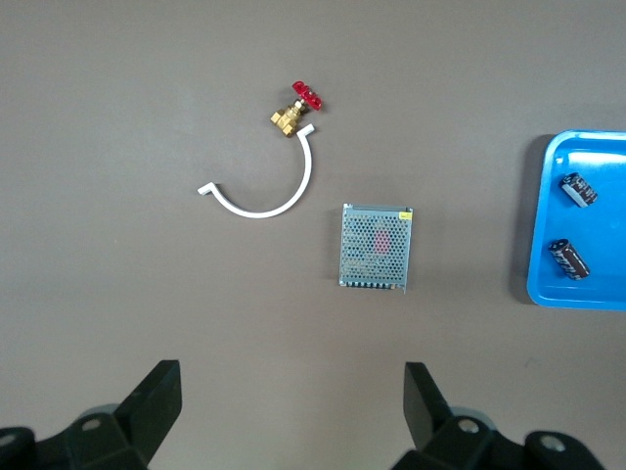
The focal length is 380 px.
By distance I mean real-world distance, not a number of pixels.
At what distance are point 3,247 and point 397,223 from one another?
2.088ft

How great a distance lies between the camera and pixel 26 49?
0.568m

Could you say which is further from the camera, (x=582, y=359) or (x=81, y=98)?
(x=582, y=359)

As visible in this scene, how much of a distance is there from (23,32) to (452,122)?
0.655 meters

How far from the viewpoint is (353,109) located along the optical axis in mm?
569

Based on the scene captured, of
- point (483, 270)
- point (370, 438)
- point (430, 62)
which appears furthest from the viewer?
point (370, 438)

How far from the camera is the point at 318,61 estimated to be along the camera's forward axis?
1.835 ft

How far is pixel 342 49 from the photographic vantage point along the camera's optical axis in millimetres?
556

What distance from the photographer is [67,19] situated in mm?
560

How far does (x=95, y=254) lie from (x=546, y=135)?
732mm

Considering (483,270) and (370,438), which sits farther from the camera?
(370,438)

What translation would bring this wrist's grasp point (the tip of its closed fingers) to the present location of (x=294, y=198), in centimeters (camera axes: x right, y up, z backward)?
(-2.1, 12.3, -40.5)

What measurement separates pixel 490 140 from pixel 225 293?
478 millimetres

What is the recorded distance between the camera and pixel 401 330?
0.621 metres

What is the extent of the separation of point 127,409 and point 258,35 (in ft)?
1.854

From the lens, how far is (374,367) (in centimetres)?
63.3

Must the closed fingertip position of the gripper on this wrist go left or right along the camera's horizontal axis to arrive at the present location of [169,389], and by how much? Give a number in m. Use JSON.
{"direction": "left", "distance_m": 0.045}

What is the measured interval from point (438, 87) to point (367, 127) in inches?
4.72

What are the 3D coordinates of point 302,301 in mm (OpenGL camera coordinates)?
(-22, -101, -618)

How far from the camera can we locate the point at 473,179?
58.0 centimetres

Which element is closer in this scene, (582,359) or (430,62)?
(430,62)

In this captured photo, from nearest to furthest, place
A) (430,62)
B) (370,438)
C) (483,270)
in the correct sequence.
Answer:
(430,62) → (483,270) → (370,438)

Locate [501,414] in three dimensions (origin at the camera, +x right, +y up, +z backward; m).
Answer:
(0.315, -0.298, -0.639)

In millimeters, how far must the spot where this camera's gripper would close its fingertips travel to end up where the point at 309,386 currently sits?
512

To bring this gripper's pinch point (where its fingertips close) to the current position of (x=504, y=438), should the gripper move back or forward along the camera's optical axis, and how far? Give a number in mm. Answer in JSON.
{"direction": "back", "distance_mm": 57}

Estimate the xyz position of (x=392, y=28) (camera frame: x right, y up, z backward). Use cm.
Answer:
(11.2, 30.7, -55.0)

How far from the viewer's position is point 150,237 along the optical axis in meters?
0.608
